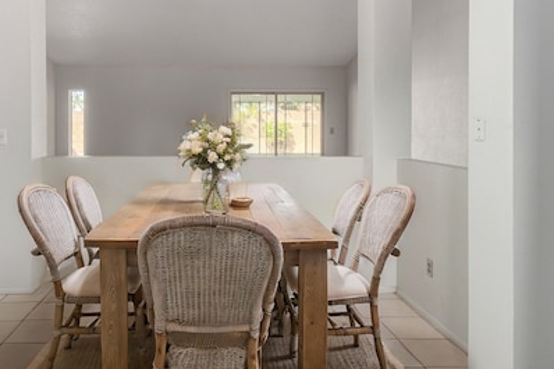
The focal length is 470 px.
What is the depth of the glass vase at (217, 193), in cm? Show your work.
Edges: (211, 171), (211, 213)
Actual span: about 21.8 cm
Apparent span = 213 - 171 = 42 px
Depth = focal length * actual span / apparent span = 470 * 21.8 / 42 = 244.0 cm
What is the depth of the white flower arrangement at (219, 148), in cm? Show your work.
Edges: (178, 146), (252, 146)
Actual span: about 37.8 cm
Apparent span = 252 - 178 = 74 px
Depth = focal length * actual span / apparent span = 470 * 37.8 / 74 = 240.1 cm
